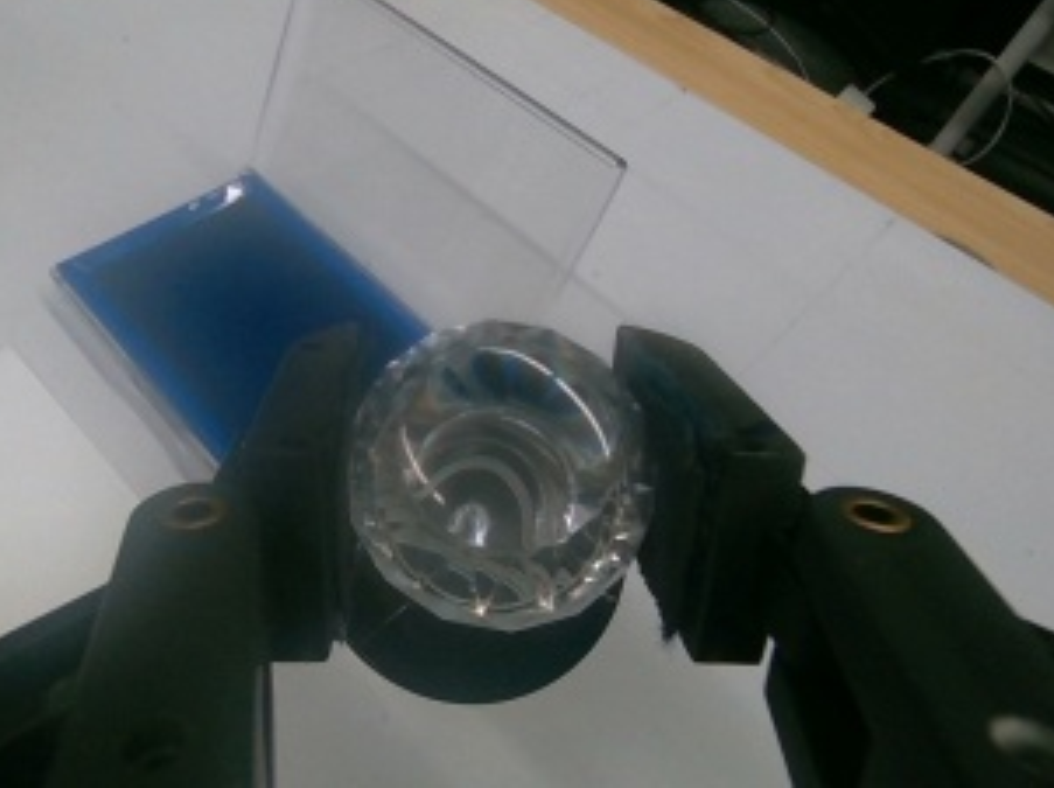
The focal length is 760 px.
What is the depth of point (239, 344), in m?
0.253
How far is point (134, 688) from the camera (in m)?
0.053
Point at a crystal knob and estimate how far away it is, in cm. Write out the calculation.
Position in the image: (495, 492)
Edges: (498, 323), (498, 628)
Size in the image = 628 − 323 = 305 px
Real size ≈ 3.6 cm
Distance from the camera = focal length × real size / size in the image = 760 × 3.6 / 305 = 9.0 cm
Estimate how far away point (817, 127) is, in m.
0.414
